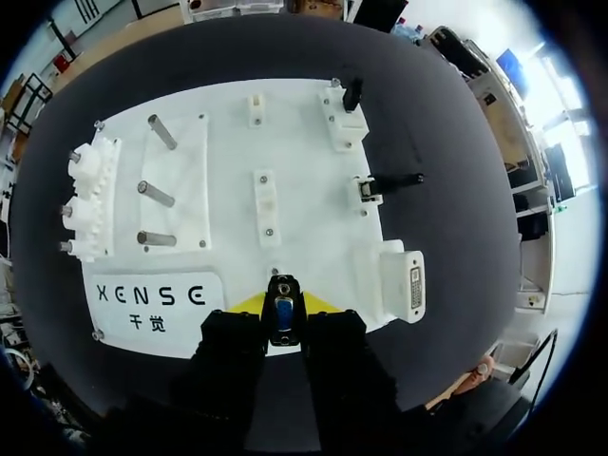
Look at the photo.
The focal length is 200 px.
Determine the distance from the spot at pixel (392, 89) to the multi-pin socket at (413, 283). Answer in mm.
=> 250 mm or so.
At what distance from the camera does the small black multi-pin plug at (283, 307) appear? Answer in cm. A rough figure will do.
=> The depth is 10 cm.
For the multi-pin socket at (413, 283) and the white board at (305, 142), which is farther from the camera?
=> The white board.
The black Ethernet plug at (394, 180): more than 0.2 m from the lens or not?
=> No.
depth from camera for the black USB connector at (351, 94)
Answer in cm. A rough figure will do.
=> Looks like 13 cm.
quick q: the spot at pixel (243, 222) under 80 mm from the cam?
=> No.
